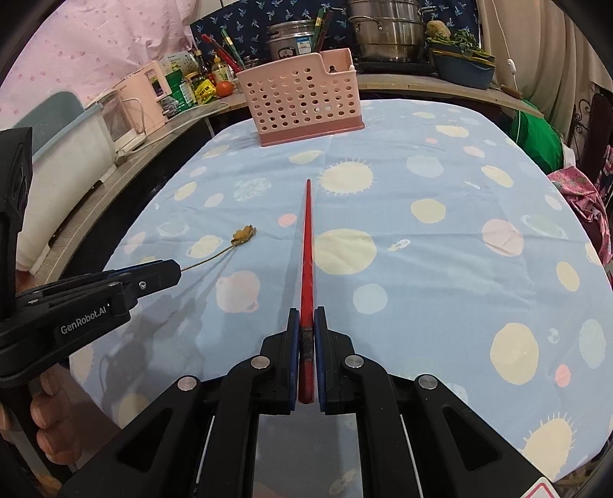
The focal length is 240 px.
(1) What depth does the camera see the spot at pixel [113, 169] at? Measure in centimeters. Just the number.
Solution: 39.7
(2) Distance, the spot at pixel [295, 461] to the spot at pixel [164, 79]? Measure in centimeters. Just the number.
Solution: 93.0
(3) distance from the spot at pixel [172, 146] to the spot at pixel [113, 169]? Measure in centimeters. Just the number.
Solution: 20.8
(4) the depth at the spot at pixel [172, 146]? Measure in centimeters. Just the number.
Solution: 55.6
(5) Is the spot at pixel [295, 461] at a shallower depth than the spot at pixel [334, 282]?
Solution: yes
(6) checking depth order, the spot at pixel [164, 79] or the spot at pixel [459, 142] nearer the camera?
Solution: spot at pixel [459, 142]
